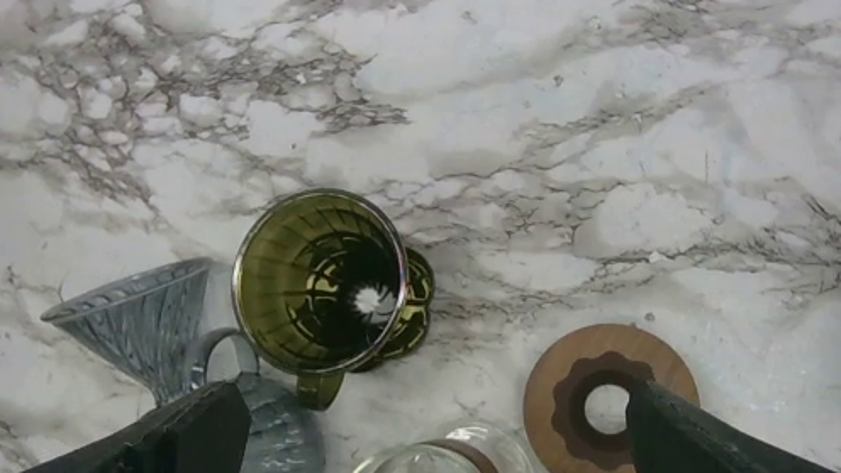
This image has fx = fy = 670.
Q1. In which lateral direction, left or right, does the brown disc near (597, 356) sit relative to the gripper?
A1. Right.

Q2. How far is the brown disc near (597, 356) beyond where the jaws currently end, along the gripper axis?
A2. 14.8 centimetres.

